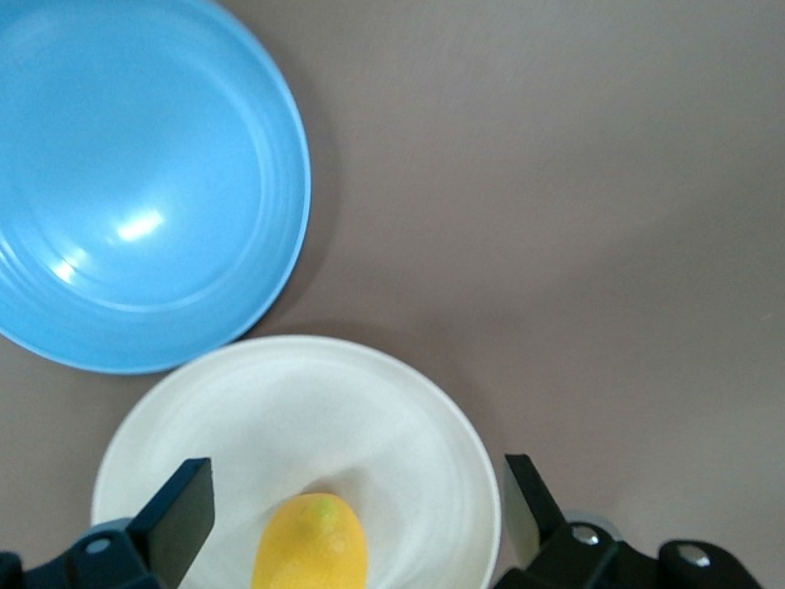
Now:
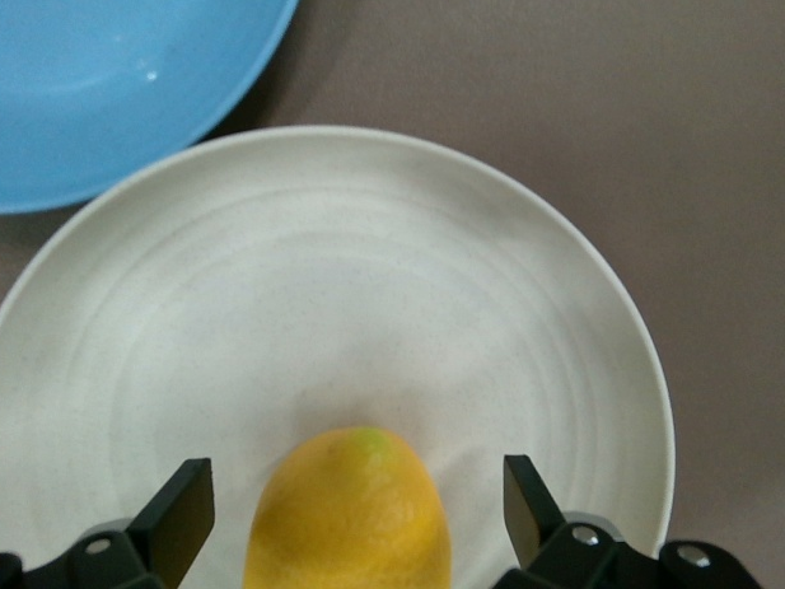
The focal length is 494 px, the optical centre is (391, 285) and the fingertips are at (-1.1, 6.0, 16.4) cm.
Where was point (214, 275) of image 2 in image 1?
[237, 399]
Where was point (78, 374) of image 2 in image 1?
[155, 454]
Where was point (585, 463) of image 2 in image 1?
[456, 516]
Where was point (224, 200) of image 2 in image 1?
[243, 361]
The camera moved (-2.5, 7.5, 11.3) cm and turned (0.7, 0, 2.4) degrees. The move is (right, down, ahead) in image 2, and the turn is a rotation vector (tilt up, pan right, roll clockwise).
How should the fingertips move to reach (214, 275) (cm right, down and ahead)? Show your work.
Same point in image 1: (237, 399)
Lens distortion: small
Without the rotation = (237, 399) rotated by (-0.7, 0, -2.4) degrees = (242, 412)
Parallax in y = 412 - 275 = 137 px
Pixels from centre = 412 - 285 = 127 px
Depth = (focal length × move down - pixels from centre × move ahead) / parallax = (494 × 7.5 - 127 × 11.3) / 137 = (3705 - 1435.1) / 137 = 2269.9 / 137 = 16.6 cm
Right of the camera = (x - centre x) × depth / focal length = (214 - 391) × 16.6 / 494 = -5.9 cm
Down from the camera = (y - centre y) × depth / focal length = (275 - 285) × 16.6 / 494 = -0.3 cm
From the fingertips = (right, down, depth) - fingertips = (-5.9, -0.3, 16.6) - (-1.1, 6.0, 16.4) = (-4.8, -6.3, 0.2) cm
Between the fingers? no
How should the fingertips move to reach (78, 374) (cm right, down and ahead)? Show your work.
Same point in image 1: (155, 454)
Lens distortion: small
Without the rotation = (155, 454) rotated by (-0.7, 0, -2.4) degrees = (161, 471)
Parallax in y = 471 - 374 = 97 px
Pixels from centre = 471 - 285 = 186 px
Depth = (focal length × move down - pixels from centre × move ahead) / parallax = (494 × 7.5 - 186 × 11.3) / 97 = (3705 - 2101.8) / 97 = 1603.2 / 97 = 16.5 cm
Right of the camera = (x - centre x) × depth / focal length = (78 - 391) × 16.5 / 494 = -10.5 cm
Down from the camera = (y - centre y) × depth / focal length = (374 - 285) × 16.5 / 494 = 3.0 cm
From the fingertips = (right, down, depth) - fingertips = (-10.5, 3.0, 16.5) - (-1.1, 6.0, 16.4) = (-9.4, -3.0, 0.1) cm
Between the fingers? no
